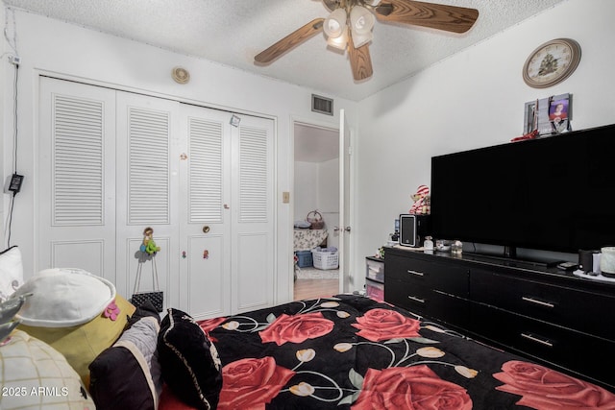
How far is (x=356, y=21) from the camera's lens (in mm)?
1456

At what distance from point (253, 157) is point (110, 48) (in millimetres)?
1480

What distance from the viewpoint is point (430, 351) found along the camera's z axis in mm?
1109

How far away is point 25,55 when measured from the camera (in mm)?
2021

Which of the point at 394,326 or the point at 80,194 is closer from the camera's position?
the point at 394,326

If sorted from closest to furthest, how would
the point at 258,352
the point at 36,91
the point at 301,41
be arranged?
the point at 258,352, the point at 301,41, the point at 36,91

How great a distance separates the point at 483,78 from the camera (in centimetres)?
234

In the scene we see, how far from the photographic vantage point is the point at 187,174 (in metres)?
2.64

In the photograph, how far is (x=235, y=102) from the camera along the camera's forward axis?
2.87 metres

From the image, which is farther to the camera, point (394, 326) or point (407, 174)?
point (407, 174)

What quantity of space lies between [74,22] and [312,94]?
2203 millimetres

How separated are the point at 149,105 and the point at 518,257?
3222mm

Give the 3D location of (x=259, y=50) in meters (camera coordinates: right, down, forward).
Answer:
(-0.43, -1.41, 2.53)

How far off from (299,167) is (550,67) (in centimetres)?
467

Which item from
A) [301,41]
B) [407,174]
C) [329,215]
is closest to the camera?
[301,41]

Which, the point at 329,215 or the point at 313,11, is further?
the point at 329,215

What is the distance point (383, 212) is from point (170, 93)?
2.50 metres

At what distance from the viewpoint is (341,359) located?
3.51 ft

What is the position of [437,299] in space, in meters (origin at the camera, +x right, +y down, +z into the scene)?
(1.00, 0.73, 2.15)

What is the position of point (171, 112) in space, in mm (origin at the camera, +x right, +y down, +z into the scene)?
(-1252, -849, 2566)

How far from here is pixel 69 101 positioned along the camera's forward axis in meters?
2.17

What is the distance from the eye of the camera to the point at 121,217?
7.70 feet

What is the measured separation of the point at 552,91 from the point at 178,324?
103 inches
